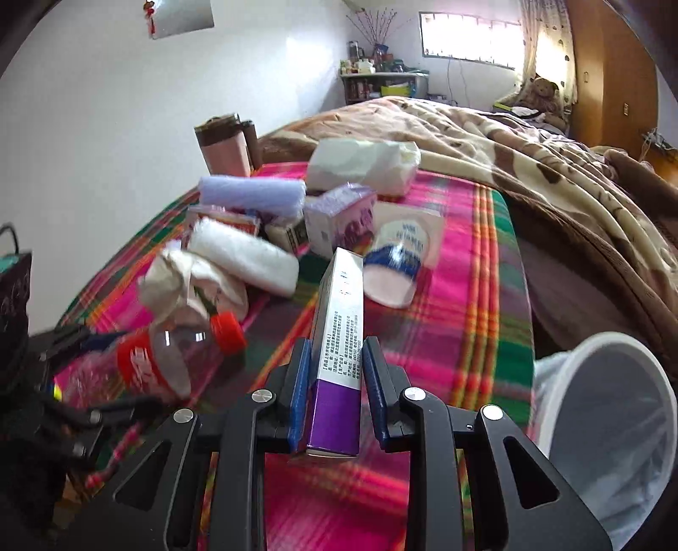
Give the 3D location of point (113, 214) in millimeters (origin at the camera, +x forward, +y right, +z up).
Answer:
(854, -1001, 307)

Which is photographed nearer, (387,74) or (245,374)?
(245,374)

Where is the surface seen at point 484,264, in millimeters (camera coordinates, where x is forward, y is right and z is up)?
(220, 146, 17)

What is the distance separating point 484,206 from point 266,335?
301 mm

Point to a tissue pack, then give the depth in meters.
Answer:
(360, 170), 0.301 meters

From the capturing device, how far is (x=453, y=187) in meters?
0.330

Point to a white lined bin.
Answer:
[610,424]

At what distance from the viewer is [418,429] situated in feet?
0.208

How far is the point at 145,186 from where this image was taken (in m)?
0.960

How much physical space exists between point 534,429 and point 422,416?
13.2 centimetres

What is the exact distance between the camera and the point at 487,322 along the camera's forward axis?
178 mm

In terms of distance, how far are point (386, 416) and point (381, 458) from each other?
83 millimetres

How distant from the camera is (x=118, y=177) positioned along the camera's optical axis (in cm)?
81.2

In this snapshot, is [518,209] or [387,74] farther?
[387,74]

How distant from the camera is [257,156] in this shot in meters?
0.398

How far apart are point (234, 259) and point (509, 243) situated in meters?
0.275

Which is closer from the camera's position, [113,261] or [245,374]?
[245,374]

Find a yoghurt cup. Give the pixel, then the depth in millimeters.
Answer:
(398, 259), 182 millimeters

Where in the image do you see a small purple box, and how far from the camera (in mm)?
[343, 221], 222 mm

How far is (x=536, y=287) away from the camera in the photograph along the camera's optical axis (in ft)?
1.171

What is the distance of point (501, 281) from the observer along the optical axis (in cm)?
20.3
